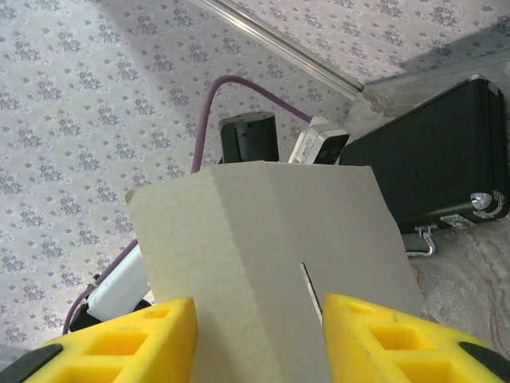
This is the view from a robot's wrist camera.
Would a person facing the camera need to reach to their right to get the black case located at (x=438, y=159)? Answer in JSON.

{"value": "no"}

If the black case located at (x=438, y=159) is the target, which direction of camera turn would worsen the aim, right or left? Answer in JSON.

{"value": "left"}

